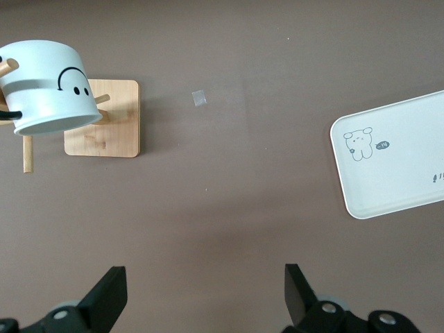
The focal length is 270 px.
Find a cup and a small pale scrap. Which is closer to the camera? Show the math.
Cup: at (49, 87), depth ≈ 28.5 cm
Small pale scrap: at (199, 98), depth ≈ 55.6 cm
Depths: 28.5 < 55.6
Closer to the camera: cup
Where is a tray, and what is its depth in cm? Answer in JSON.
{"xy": [395, 159], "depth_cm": 54.8}
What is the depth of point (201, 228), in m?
0.58
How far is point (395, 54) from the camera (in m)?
0.53
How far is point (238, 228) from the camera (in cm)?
57.8
